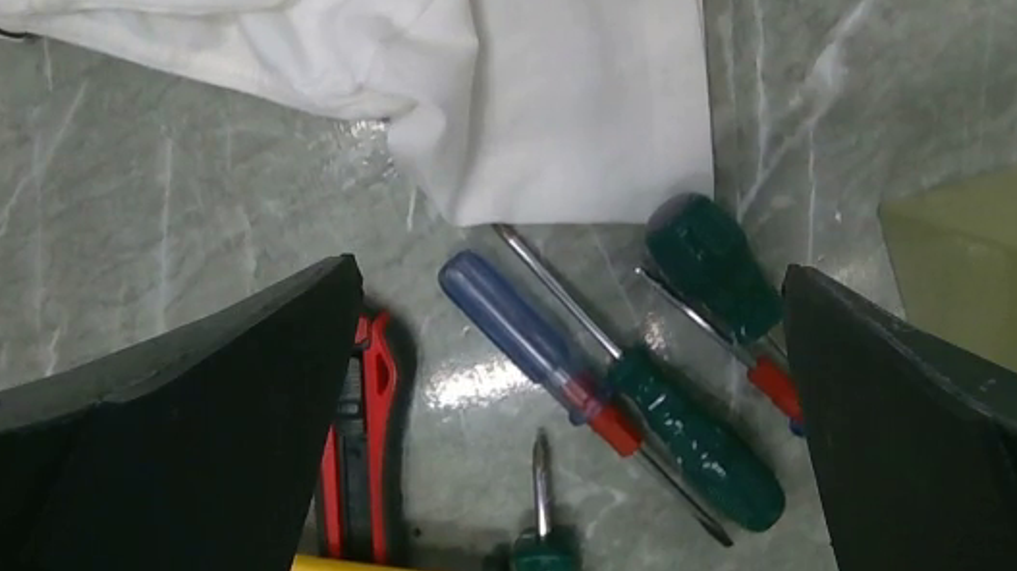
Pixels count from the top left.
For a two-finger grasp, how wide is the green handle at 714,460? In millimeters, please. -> The green handle at 714,460: about 24 mm.
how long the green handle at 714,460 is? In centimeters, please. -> I'd guess 8.6 cm.
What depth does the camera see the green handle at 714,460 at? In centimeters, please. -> Looks like 28.9 cm.
